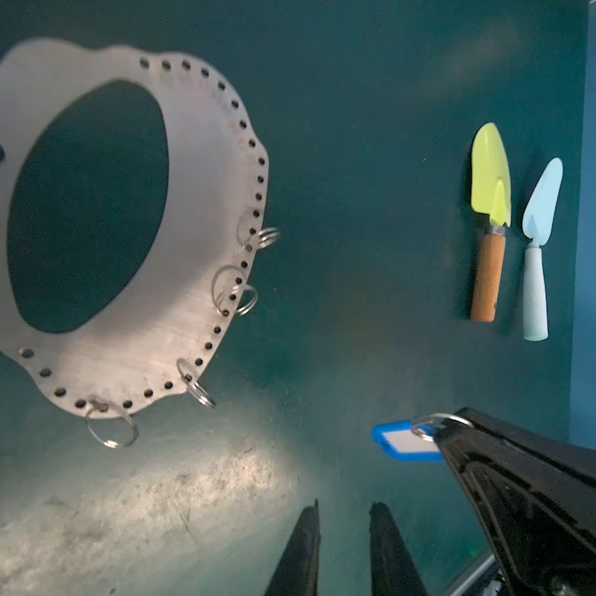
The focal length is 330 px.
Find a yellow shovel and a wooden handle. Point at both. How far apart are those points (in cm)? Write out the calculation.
Yellow shovel: pixel (487, 158), depth: about 32.7 cm
Wooden handle: pixel (494, 243), depth: about 31.9 cm
Offset across the image: about 8.0 cm
Depth offset = 32.7 - 31.9 = 0.8 cm
Total distance = sqrt(offset across the image^2 + depth offset^2) = sqrt(8.0^2 + 0.8^2) = 8.0 cm
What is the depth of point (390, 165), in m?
0.256
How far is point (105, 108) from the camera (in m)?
0.148
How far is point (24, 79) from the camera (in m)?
0.133
